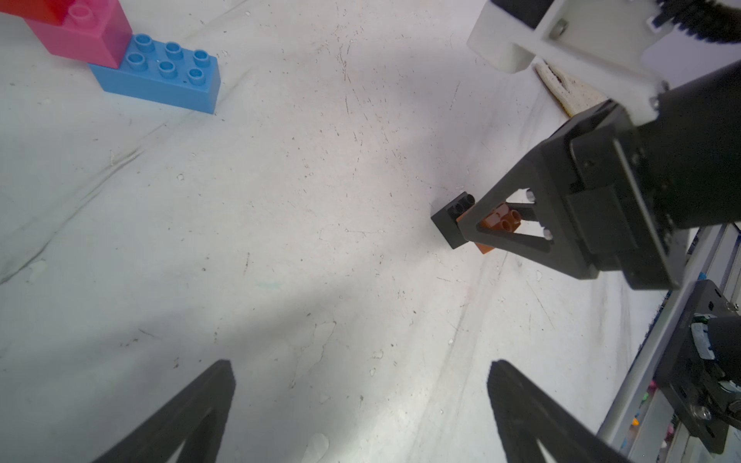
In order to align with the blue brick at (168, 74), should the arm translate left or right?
Aligning the TCP with the blue brick at (168, 74) requires a shift to the left.

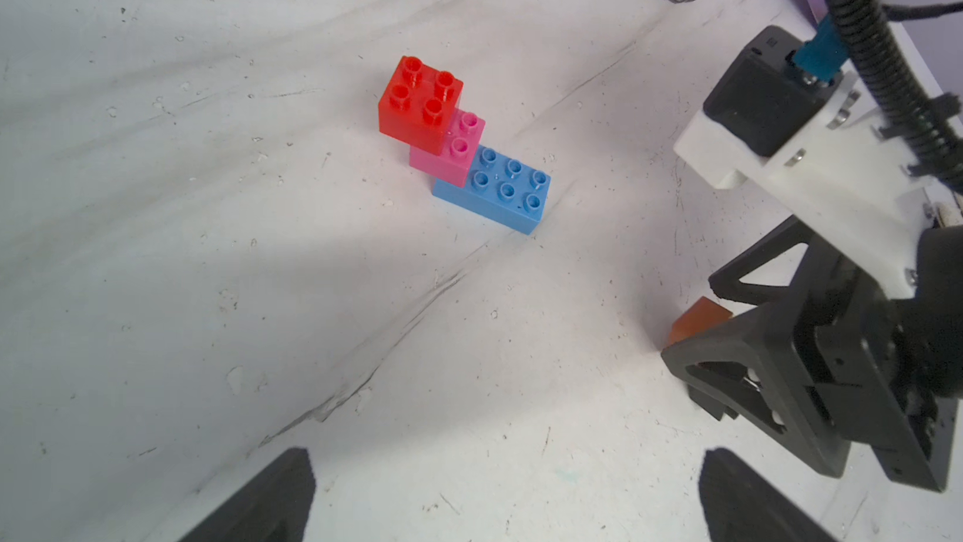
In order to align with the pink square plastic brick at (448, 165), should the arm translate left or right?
Aligning the TCP with the pink square plastic brick at (448, 165) requires a shift to the left.

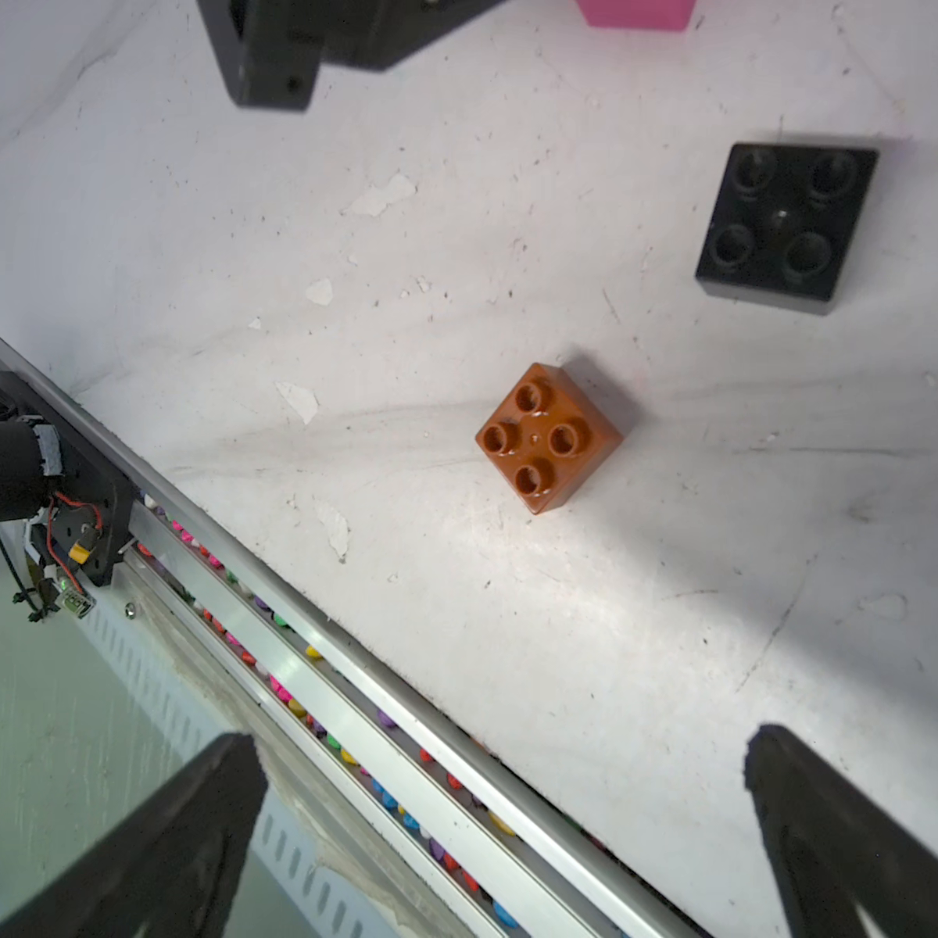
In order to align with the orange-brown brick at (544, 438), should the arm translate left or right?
Aligning the TCP with the orange-brown brick at (544, 438) requires a shift to the right.

